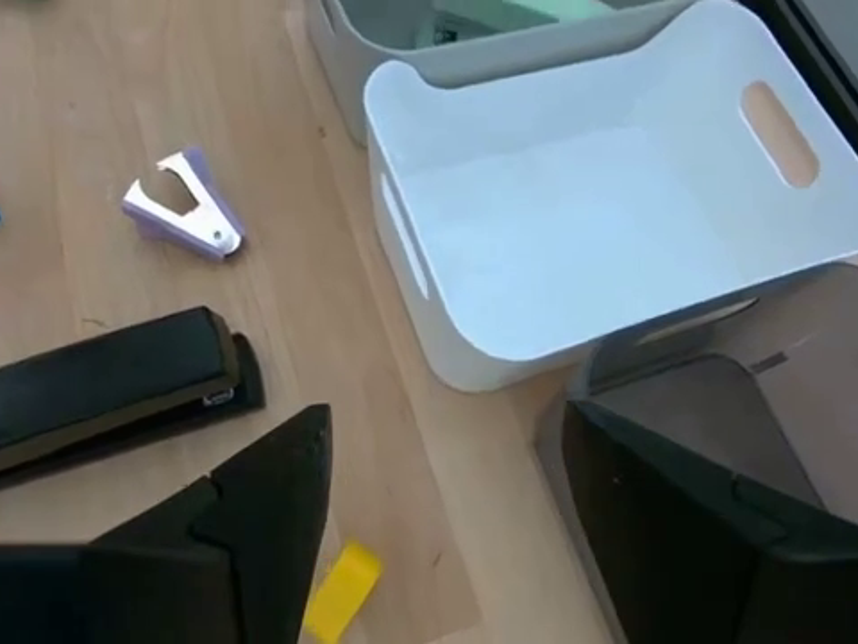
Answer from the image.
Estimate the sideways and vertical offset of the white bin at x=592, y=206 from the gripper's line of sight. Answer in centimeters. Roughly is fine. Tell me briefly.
10cm to the right and 0cm up.
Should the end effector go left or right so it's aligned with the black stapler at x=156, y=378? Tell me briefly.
It's left for the black stapler at x=156, y=378.
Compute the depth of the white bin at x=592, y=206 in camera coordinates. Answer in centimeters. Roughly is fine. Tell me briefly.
I'd estimate 32cm.
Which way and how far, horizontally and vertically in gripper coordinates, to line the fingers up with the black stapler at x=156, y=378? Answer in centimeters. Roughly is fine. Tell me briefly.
The gripper should go 10cm to the left and 4cm down.
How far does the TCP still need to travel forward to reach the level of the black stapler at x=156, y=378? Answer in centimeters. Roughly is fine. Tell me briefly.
Estimated 9cm.
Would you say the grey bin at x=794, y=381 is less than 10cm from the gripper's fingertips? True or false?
false
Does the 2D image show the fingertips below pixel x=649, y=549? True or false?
False.
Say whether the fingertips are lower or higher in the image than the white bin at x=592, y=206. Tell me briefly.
In the image, the fingertips appear lower than the white bin at x=592, y=206.
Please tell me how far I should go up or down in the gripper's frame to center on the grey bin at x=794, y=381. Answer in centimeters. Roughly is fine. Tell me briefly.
You'd move 7cm down.
